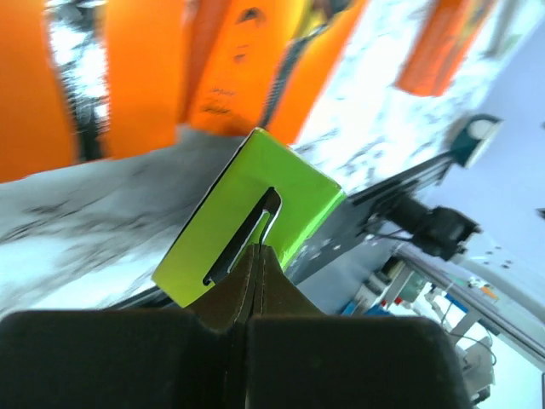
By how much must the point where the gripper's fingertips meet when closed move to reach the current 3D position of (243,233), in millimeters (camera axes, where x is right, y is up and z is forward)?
(-9, 7, 11)

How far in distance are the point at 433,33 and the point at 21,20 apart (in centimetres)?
34.3

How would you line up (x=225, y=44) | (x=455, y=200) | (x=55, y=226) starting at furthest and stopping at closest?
(x=455, y=200)
(x=55, y=226)
(x=225, y=44)

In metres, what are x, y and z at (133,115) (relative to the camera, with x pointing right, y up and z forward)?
(-0.060, 0.040, 0.141)

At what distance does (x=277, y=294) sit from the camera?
8.8 centimetres

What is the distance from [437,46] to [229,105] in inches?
10.41

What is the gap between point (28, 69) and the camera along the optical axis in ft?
0.348

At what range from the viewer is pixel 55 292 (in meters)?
0.198

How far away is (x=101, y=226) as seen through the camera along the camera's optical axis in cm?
19.3

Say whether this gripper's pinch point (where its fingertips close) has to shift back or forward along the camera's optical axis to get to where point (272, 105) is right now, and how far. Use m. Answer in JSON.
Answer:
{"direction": "forward", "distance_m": 0.051}

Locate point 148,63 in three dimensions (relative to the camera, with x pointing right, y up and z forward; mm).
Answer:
(-50, 58, 132)

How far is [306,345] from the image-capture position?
32 millimetres

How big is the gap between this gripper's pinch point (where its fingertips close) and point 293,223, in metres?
0.023

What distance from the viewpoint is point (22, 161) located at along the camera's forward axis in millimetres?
121

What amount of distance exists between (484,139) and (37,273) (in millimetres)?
714

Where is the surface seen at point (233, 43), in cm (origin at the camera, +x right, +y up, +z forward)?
(-1.9, 7.7, 15.4)

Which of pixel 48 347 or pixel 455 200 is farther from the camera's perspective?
pixel 455 200

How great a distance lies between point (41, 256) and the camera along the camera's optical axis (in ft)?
0.579

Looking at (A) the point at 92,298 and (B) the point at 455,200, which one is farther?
(B) the point at 455,200

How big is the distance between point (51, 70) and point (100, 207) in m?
0.090

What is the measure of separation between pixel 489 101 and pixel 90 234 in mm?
856

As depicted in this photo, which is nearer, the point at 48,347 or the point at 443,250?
the point at 48,347

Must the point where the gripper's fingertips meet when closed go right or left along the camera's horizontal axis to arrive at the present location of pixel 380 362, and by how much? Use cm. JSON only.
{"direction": "right", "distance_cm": 1.6}

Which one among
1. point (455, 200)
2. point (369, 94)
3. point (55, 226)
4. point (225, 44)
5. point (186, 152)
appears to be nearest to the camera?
point (225, 44)

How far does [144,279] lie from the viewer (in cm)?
25.1

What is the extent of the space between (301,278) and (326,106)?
0.309 metres

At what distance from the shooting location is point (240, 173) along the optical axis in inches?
6.49
